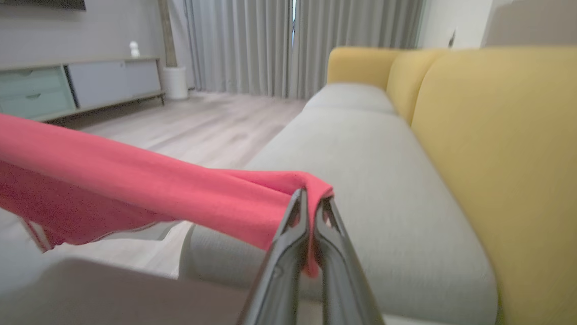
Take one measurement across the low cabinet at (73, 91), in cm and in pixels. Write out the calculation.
Physical size ≈ 35.3 cm
Opposite edges: (71, 63), (75, 113)
Size in pixels = √((75 - 71)² + (113 - 63)²) = 50 px
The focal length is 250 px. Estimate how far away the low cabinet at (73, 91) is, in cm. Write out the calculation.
Depth = focal length × physical size / size in pixels = 250 × 35.3 / 50 = 176.5 cm
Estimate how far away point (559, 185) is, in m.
0.340
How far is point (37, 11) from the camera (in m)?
1.705
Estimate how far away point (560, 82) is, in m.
0.384
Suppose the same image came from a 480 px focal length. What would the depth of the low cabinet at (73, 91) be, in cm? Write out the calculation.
Depth = focal length × physical size / size in pixels = 480 × 35.3 / 50 = 338.9 cm
